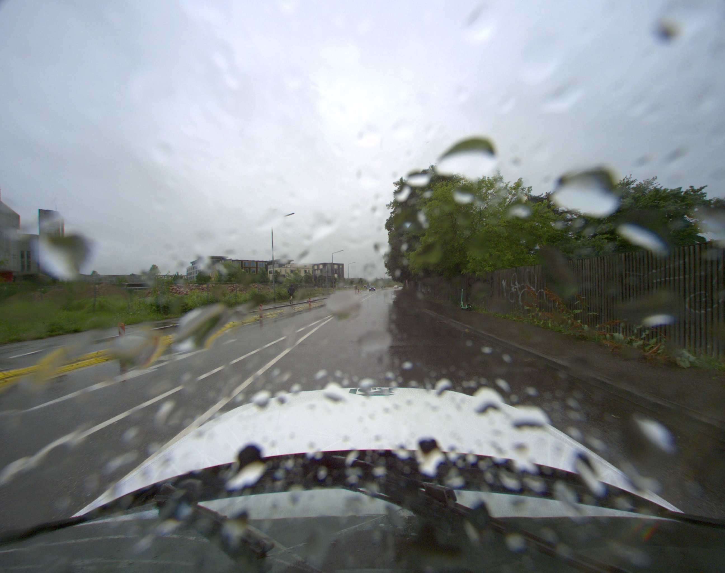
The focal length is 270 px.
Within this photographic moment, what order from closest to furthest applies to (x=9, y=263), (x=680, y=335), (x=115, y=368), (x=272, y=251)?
(x=680, y=335), (x=115, y=368), (x=9, y=263), (x=272, y=251)

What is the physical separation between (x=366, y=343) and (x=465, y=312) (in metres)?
7.50

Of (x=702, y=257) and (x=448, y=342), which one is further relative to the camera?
(x=448, y=342)

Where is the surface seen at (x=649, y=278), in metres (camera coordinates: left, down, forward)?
(-5.94, -0.13, 5.70)

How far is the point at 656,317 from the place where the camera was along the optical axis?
5.56 meters

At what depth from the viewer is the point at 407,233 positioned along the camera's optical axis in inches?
908

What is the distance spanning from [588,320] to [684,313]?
227 cm

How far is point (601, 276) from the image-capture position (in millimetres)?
6871

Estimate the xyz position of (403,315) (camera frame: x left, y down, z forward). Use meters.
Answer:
(-9.10, 7.69, 68.39)

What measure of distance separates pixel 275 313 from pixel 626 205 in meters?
61.2

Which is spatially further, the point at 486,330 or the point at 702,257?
the point at 486,330

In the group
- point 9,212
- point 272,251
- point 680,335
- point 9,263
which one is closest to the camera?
point 680,335

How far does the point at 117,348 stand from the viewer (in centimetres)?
667

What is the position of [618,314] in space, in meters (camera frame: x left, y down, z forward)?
(-5.93, 0.70, 6.42)

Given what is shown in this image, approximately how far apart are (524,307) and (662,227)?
2036 inches

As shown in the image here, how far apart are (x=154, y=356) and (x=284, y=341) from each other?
3.18 m

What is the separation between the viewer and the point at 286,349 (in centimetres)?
648

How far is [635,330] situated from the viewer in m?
5.97

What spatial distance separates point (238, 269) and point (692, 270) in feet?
259

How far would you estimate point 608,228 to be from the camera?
4606 cm

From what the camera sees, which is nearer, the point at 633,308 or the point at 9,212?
the point at 633,308

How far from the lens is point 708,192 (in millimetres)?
41455

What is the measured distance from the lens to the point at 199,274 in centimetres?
7169
